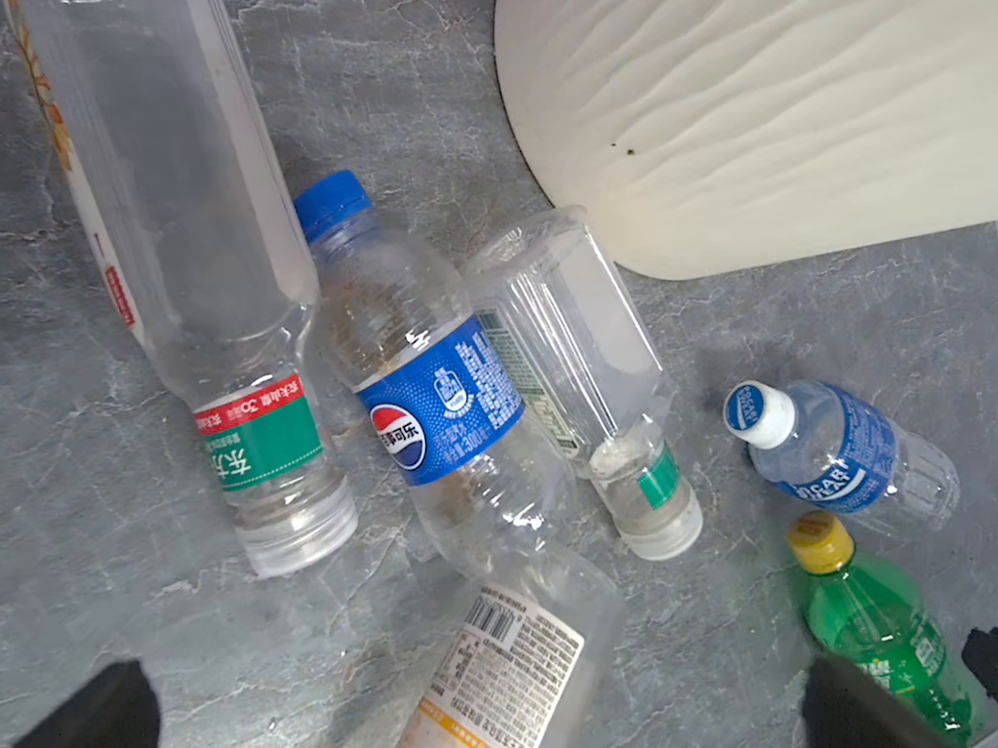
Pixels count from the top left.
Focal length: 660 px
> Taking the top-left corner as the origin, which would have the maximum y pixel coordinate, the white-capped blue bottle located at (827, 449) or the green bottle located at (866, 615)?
The green bottle.
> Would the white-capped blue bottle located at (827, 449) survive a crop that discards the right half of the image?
No.
